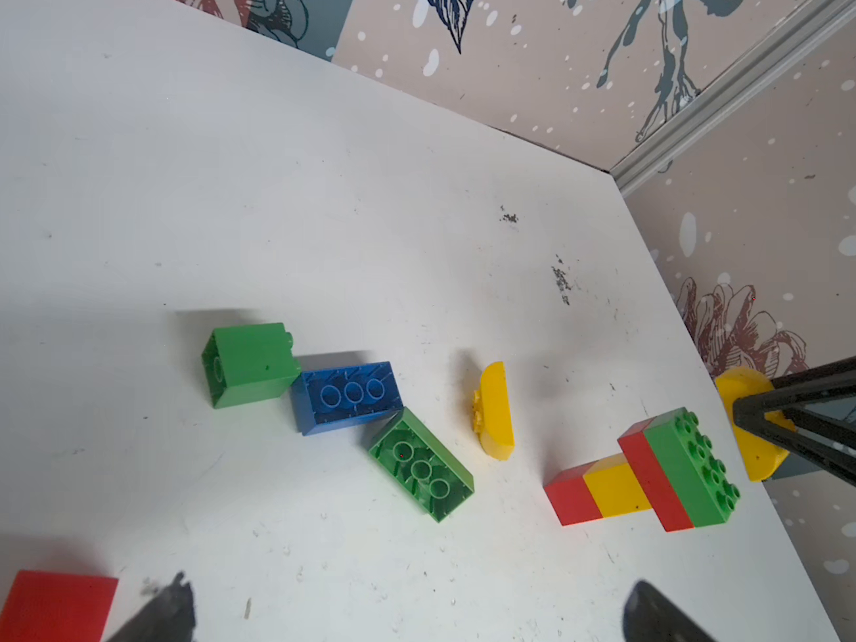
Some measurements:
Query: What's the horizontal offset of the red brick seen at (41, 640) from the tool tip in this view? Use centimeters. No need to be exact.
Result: left 12 centimeters
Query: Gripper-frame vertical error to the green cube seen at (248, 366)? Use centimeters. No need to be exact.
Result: down 2 centimeters
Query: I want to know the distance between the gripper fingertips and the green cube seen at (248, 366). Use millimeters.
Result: roughly 163 millimeters
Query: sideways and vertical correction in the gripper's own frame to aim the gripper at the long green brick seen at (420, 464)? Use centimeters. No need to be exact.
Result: right 1 centimeter, then down 10 centimeters
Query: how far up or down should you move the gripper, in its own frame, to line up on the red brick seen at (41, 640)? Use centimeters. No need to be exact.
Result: down 6 centimeters
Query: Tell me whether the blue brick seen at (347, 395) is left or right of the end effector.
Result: left
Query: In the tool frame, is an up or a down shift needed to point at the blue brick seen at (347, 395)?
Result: down
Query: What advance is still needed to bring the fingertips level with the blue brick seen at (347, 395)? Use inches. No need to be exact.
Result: roughly 7 inches
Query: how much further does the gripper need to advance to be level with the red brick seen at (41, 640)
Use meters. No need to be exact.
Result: roughly 0.03 meters
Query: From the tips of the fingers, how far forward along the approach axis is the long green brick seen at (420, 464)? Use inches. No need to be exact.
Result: roughly 6 inches
